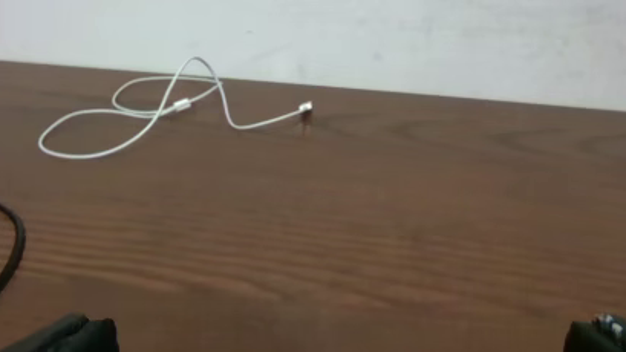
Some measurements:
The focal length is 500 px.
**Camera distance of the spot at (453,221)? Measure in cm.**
39.6 centimetres

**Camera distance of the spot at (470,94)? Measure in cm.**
59.7 centimetres

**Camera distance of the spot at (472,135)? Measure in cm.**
52.3 centimetres

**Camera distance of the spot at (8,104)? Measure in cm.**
53.2 centimetres

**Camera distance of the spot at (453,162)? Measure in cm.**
47.2 centimetres

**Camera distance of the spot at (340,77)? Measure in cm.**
60.2 centimetres

